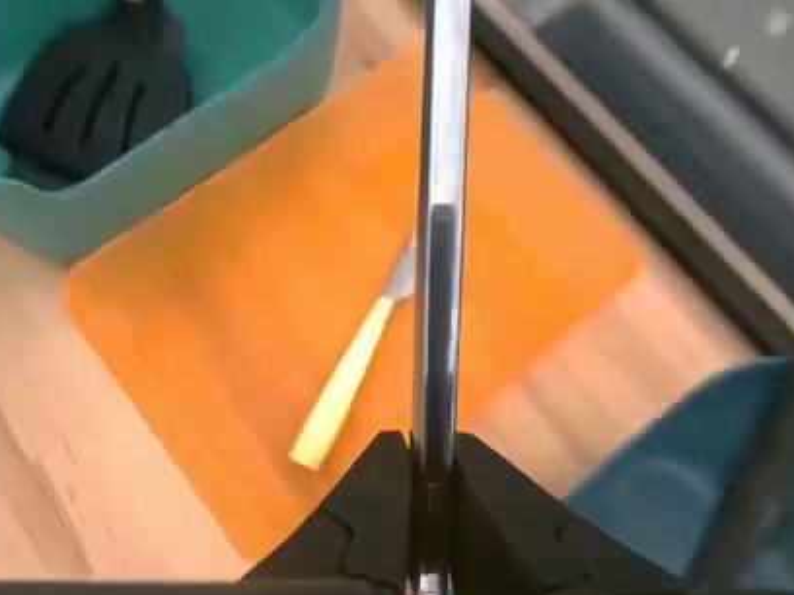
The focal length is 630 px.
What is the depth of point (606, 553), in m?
0.07
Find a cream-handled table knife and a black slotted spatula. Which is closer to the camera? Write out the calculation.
Cream-handled table knife: pixel (327, 417), depth ≈ 35.7 cm
Black slotted spatula: pixel (102, 92), depth ≈ 40.2 cm
Depths: 35.7 < 40.2
Closer to the camera: cream-handled table knife
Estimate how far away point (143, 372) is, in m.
0.37
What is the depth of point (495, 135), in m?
0.43
